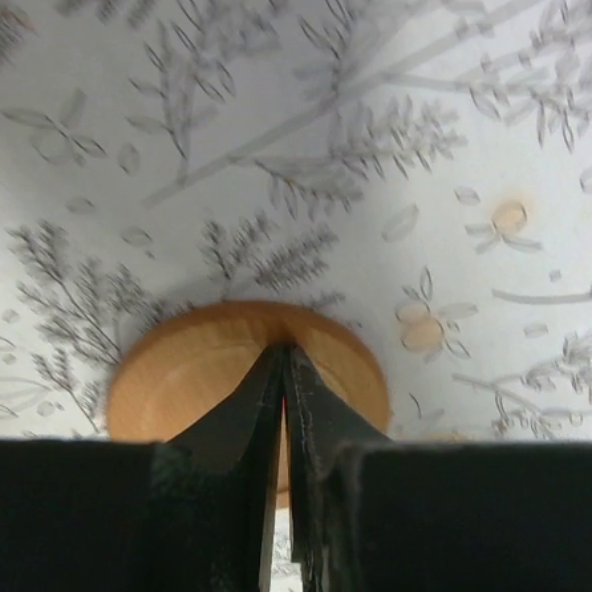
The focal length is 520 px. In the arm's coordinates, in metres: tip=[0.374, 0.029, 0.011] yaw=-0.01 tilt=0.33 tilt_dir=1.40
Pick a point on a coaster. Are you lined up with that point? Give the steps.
Coaster: pixel (191, 361)
Going straight down, the gripper lands at: (282, 340)
Error right in the picture ~ -0.027 m
Error up in the picture ~ -0.002 m
Picture right, in the arm's axes = (cos(yaw), sin(yaw)) = (cos(-0.01), sin(-0.01)) = (1.000, -0.010)
Picture up, in the arm's axes = (-sin(yaw), cos(yaw)) = (0.010, 1.000)
Move = error right * picture right + error up * picture up = -0.027 * (1.000, -0.010) + (-0.002) * (0.010, 1.000) = (-0.027, -0.002) m
Goal = tip + move = (0.374, 0.029) + (-0.027, -0.002) = (0.347, 0.027) m
Distance to move = sqrt((-0.027)**2 + (-0.002)**2) = 0.027 m
Lined up (within 0.02 m)? 0.027 >= 0.02, so no
